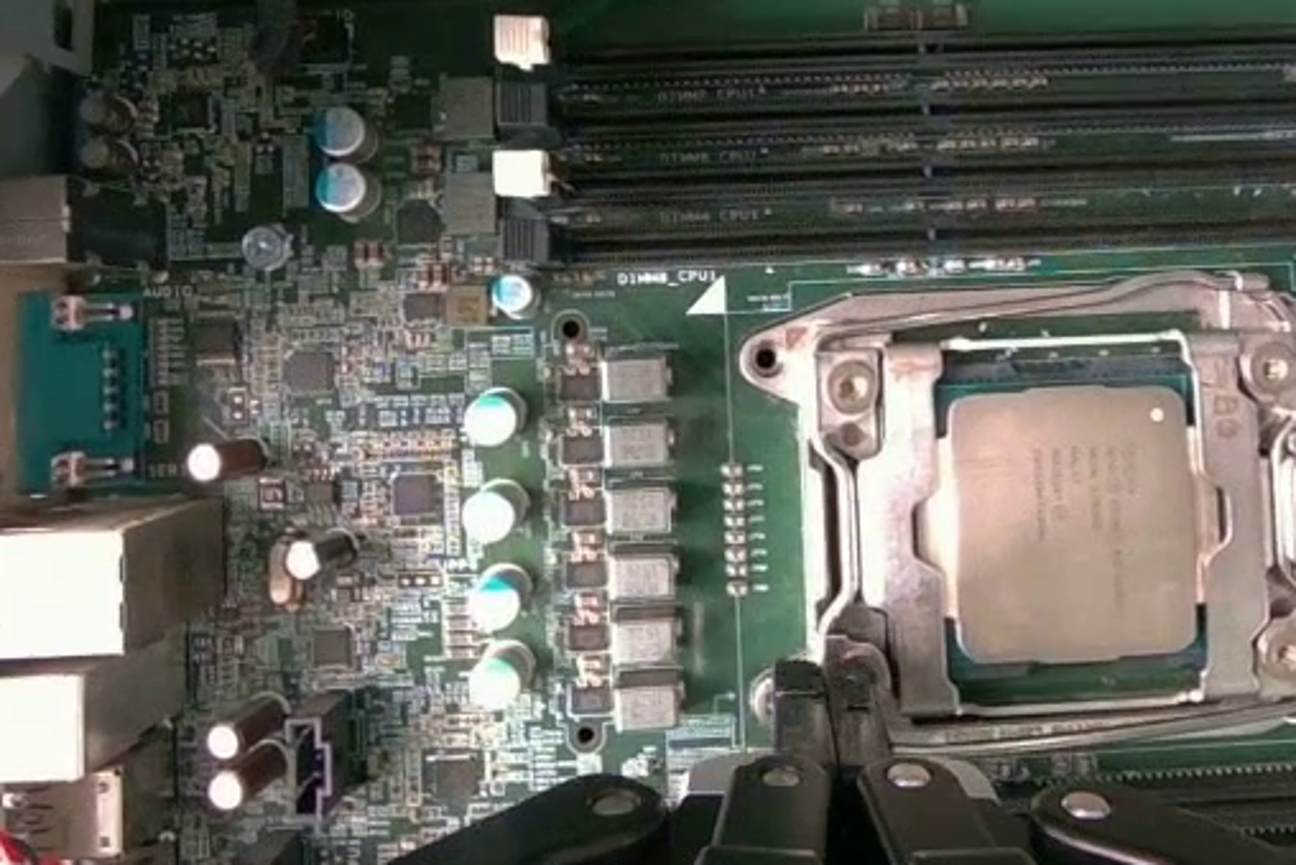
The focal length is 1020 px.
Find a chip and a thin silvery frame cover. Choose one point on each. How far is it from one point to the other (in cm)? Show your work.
Chip: at (1067, 519), depth ≈ 16.0 cm
Thin silvery frame cover: at (1243, 509), depth ≈ 16.2 cm
Difference across the image ≈ 2.9 cm
Depth difference = 16.2 - 16.0 = 0.2 cm
Distance = √(difference across the image² + depth difference²) = √(2.9² + 0.2²) = 2.9 cm
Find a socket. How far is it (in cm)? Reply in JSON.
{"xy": [894, 493], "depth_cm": 16.0}
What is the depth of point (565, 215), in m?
0.165
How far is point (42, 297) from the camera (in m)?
0.155
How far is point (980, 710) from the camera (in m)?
0.161
